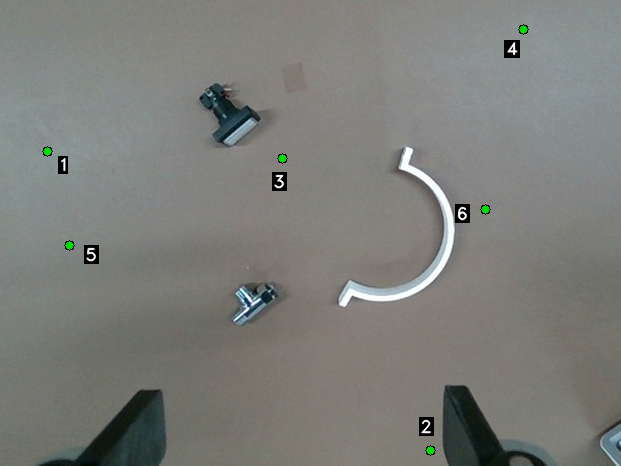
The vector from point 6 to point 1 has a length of 50.9cm.
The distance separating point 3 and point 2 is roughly 40.1cm.
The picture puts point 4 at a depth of 49.4cm.
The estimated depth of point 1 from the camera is 55.7cm.
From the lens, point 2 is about 58.6cm away.
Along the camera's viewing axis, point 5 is 57.5cm out.
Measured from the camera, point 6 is 53.1cm away.
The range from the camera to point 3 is 53.9cm.
